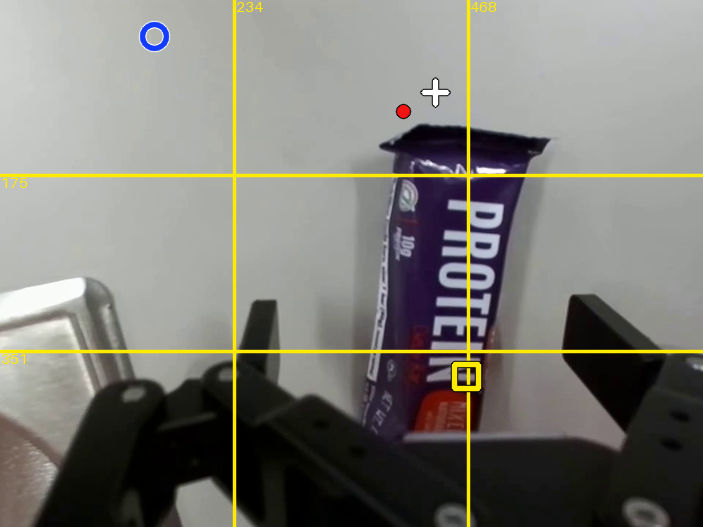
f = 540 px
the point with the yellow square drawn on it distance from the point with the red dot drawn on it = 8.5 cm.
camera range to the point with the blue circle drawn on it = 15.8 cm.
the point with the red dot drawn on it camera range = 16.9 cm.
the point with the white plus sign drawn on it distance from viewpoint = 16.9 cm.
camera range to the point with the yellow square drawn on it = 16.9 cm.
